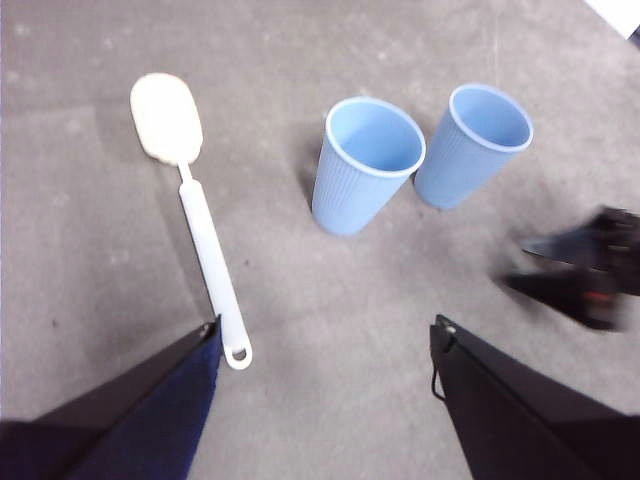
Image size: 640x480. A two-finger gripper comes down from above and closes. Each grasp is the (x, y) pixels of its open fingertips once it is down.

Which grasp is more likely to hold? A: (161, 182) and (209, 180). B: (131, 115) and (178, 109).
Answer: A

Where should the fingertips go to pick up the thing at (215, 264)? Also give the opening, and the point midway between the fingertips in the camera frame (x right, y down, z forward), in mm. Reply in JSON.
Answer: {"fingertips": [[162, 181], [207, 170]], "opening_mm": 42, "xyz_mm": [-129, -59, 416]}

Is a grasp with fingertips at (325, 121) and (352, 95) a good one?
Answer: No

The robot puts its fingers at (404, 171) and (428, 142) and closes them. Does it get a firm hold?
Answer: No

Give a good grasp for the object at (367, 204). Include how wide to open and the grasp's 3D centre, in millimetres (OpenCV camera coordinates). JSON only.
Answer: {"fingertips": [[315, 170], [417, 184]], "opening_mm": 90, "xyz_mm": [34, -53, 381]}

